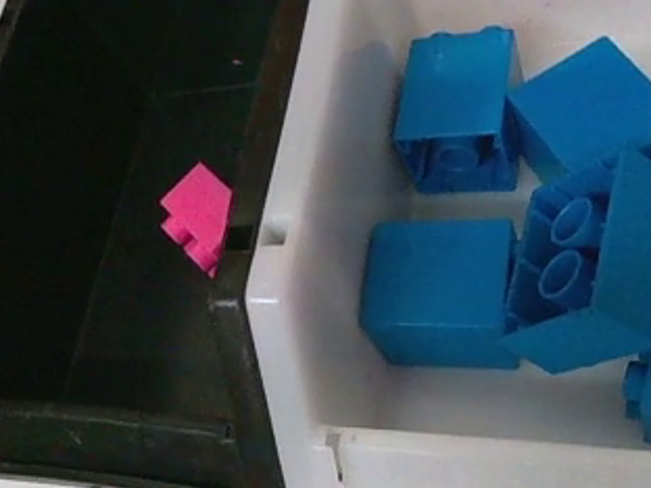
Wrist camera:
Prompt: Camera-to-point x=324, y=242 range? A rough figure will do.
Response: roughly 206 mm

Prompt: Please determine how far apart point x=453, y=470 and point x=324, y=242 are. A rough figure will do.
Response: roughly 62 mm

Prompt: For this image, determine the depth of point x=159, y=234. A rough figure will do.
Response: roughly 310 mm

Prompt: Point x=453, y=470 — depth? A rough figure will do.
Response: roughly 188 mm

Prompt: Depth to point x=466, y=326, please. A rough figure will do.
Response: roughly 214 mm

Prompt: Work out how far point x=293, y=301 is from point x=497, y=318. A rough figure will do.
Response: roughly 56 mm

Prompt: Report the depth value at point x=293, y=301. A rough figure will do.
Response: roughly 190 mm

